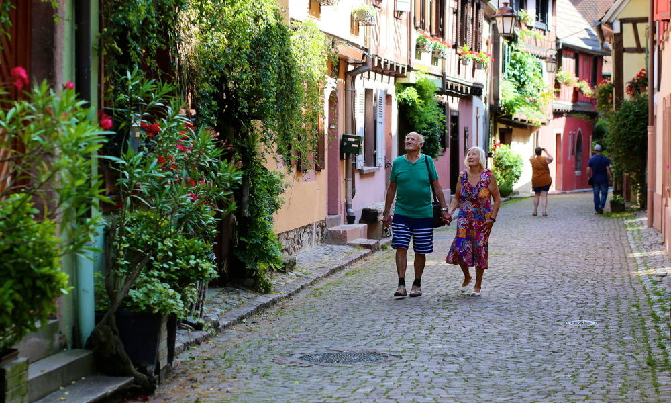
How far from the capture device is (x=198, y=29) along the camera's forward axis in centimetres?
788

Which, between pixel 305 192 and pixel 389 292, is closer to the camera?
pixel 389 292

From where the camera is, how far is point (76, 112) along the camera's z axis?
12.8ft

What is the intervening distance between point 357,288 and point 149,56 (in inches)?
148

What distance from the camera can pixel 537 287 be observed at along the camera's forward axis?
373 inches

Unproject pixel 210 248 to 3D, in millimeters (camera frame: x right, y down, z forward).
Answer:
(-900, 335, 5992)

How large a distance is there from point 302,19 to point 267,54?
4.06m

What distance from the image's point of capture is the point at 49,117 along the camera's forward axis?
3682mm

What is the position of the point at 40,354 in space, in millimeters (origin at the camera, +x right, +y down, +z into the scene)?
(-1770, 916, 5004)

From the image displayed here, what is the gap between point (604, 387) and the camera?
5250 millimetres

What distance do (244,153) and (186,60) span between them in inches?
55.8

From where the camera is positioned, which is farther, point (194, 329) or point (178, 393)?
point (194, 329)

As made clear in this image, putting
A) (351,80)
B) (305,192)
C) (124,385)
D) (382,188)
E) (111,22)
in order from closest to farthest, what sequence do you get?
1. (124,385)
2. (111,22)
3. (305,192)
4. (351,80)
5. (382,188)

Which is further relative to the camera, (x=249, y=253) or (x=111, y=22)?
(x=249, y=253)

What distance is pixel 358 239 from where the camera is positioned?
46.5 ft

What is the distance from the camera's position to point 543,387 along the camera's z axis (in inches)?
207

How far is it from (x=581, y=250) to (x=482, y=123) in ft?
50.8

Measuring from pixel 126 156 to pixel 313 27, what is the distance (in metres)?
4.88

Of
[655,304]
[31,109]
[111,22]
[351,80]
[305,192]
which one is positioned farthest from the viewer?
[351,80]

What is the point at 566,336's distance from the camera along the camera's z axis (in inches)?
270

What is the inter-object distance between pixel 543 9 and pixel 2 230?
112ft

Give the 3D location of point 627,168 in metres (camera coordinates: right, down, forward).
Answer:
(6.98, -0.80, 19.95)

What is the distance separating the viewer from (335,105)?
1480 cm
